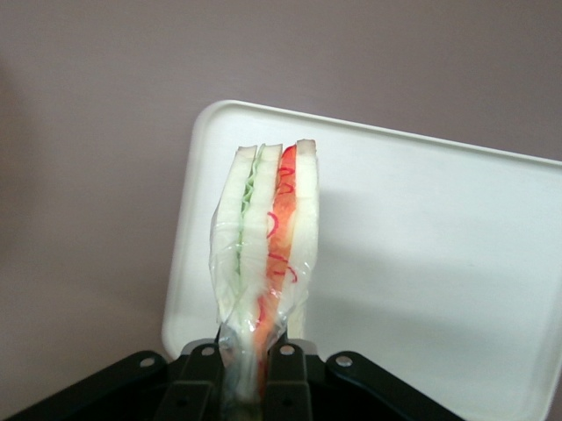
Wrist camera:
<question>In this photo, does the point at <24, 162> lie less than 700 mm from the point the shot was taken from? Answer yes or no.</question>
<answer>Yes.</answer>
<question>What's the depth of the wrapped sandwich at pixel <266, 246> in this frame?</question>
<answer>145 mm.</answer>
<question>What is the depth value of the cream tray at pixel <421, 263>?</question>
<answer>322 mm.</answer>
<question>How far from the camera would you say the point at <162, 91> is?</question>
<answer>327 mm.</answer>
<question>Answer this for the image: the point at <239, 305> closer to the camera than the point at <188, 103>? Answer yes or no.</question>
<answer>Yes.</answer>
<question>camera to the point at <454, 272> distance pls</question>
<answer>320 mm.</answer>
